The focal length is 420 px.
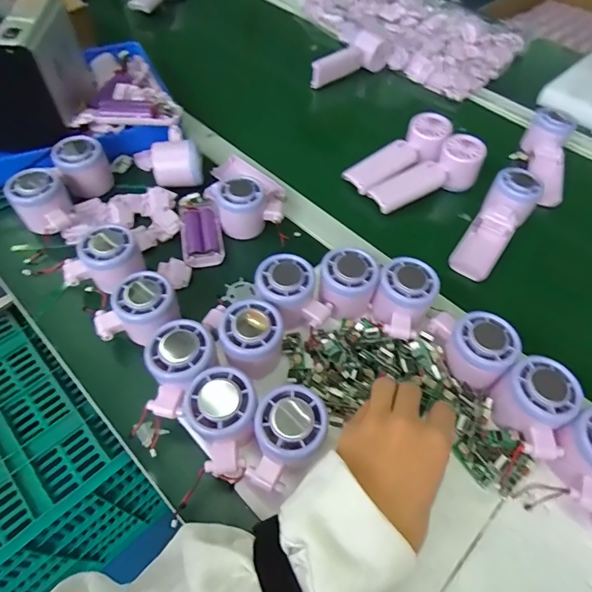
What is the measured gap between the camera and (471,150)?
54.1cm

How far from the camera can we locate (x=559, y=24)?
48.84 inches

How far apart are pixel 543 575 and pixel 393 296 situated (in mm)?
243

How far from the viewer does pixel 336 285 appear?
0.395m

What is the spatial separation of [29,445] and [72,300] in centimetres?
38.2

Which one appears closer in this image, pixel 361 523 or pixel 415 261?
pixel 361 523

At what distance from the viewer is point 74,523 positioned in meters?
0.695

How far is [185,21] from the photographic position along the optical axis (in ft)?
3.653

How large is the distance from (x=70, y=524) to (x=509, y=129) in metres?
0.995

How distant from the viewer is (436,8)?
34.35 inches

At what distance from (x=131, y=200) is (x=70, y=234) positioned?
0.081m

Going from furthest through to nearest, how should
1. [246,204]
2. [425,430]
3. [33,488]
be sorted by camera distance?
[33,488] > [246,204] > [425,430]

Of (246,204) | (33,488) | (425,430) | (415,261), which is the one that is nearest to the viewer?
(425,430)

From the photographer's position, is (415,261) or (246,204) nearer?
(415,261)

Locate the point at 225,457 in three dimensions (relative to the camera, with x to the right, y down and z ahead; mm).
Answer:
(-54, 124, 321)

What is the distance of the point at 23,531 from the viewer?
0.600 metres

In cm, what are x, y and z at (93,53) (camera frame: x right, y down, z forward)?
(-31.2, -37.3, 64.2)

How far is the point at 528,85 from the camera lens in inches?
29.24

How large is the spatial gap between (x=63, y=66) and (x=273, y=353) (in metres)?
0.433

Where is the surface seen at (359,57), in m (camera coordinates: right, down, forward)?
(0.108, -0.406, 0.707)

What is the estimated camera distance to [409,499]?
26.0 centimetres

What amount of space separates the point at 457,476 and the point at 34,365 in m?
0.732
